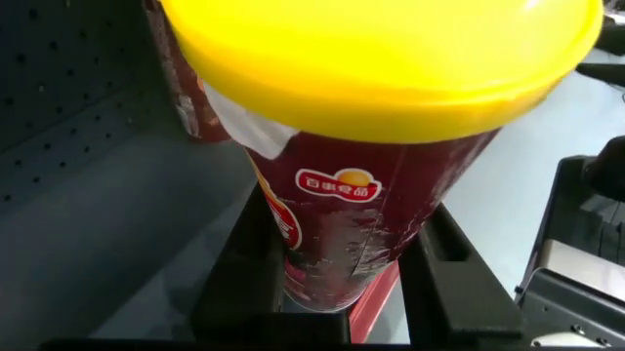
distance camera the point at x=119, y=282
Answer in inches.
9 in
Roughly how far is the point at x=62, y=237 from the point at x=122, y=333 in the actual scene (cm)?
10 cm
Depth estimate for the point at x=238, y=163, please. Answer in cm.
33 cm
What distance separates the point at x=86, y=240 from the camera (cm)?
25 cm
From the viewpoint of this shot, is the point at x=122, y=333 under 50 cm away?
yes
